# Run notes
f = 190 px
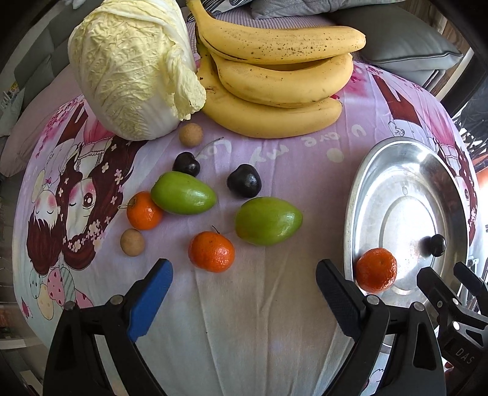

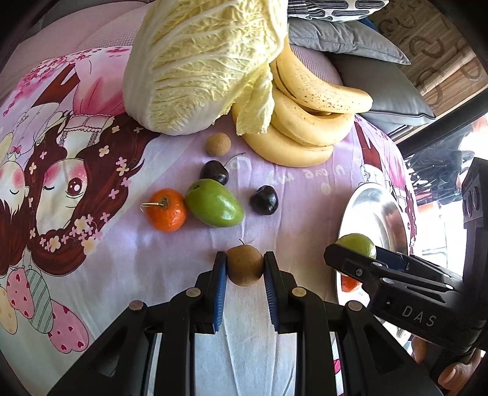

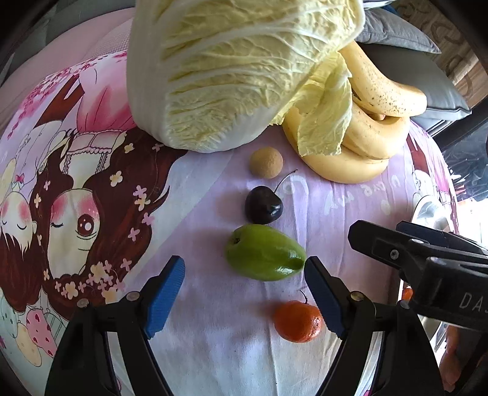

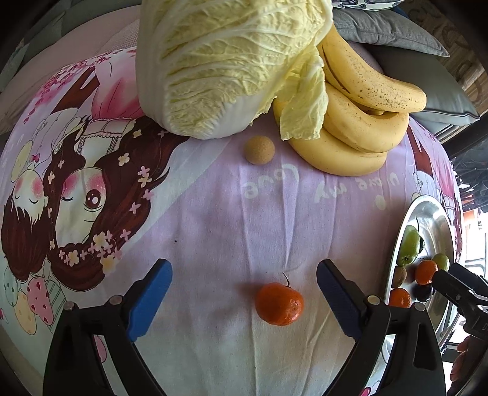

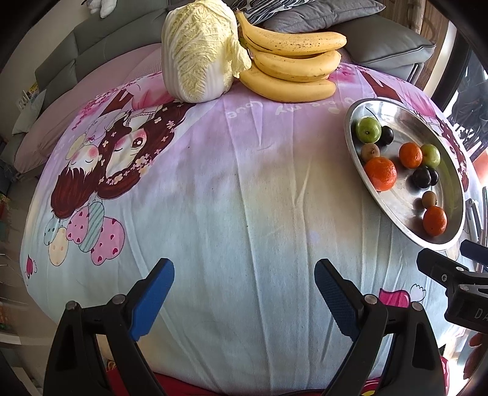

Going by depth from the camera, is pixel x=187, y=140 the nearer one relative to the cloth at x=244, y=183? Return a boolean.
False
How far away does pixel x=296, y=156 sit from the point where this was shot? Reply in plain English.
It's 20.8 cm away.
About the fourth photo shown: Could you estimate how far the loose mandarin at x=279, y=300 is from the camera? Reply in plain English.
Roughly 13.2 cm from the viewpoint.
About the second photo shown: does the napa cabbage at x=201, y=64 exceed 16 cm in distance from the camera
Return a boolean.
False
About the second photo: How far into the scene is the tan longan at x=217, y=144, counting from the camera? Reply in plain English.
It's roughly 17.5 cm from the lens.
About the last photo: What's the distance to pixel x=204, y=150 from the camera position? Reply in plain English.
22.8 cm, roughly.
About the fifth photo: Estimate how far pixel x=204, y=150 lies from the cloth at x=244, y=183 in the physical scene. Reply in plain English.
About 7.3 cm apart.
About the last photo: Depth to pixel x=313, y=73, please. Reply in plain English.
About 21.3 cm.
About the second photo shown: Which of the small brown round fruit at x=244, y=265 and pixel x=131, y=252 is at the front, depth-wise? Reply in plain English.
Closer: the small brown round fruit at x=244, y=265
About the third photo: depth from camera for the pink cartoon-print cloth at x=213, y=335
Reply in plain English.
Its depth is about 10.8 cm.
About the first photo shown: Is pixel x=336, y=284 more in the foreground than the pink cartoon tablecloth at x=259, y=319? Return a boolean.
True
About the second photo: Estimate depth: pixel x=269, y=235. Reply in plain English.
Approximately 19.3 cm.
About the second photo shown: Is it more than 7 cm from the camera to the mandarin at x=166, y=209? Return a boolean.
True
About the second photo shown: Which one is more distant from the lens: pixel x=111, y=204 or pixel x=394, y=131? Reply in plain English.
The farther one is pixel x=394, y=131.
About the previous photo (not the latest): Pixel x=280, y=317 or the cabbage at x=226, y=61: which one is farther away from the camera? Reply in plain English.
My answer is pixel x=280, y=317.
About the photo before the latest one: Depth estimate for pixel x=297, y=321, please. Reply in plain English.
It's roughly 15.3 cm from the lens.
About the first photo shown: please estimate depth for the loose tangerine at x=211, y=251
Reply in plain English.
The depth is 14.7 cm.
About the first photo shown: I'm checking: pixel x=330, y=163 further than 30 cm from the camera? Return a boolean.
False
